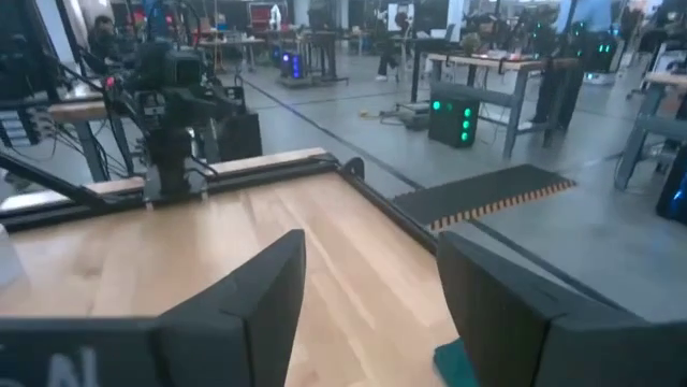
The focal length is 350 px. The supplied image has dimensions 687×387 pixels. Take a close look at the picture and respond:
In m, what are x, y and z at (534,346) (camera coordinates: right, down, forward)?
(0.035, 0.028, 0.062)

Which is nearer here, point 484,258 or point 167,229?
point 484,258

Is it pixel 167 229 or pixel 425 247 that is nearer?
pixel 425 247

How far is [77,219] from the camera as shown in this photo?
68.9 cm

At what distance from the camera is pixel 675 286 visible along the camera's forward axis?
178.8cm

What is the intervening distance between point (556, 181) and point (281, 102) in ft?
11.984

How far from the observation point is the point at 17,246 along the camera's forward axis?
609 millimetres

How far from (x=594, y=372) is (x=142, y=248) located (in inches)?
26.24

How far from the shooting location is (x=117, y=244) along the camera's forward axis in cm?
60.5

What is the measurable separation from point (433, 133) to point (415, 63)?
3.809 feet

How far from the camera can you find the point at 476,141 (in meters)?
3.937

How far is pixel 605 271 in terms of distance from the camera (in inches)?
74.83

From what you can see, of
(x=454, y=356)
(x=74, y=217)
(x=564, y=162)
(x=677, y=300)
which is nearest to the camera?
(x=454, y=356)

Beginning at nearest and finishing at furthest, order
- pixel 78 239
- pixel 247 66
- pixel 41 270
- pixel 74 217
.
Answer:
pixel 41 270 → pixel 78 239 → pixel 74 217 → pixel 247 66

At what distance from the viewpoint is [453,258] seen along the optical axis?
0.095m

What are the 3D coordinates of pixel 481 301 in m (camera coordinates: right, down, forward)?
(0.032, 0.025, 0.081)

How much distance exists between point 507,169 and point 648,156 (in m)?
1.088

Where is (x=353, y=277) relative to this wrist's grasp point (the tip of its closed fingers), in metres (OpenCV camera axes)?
(0.006, 0.107, 0.406)

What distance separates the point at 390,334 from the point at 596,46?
481.8 centimetres

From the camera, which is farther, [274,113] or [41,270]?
[274,113]

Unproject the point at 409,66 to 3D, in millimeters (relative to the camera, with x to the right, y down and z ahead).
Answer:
(994, -1869, 5131)

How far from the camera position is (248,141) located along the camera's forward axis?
8.713ft

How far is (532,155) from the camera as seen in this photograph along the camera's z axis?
3518 mm

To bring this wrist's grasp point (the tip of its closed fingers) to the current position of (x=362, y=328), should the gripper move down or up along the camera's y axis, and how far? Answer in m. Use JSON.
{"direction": "down", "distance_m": 0.148}

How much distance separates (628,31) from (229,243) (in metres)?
5.938

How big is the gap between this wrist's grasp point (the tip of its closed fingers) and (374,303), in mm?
380

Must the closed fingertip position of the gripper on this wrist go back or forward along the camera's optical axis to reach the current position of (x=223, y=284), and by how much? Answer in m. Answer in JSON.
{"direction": "back", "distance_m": 0.038}
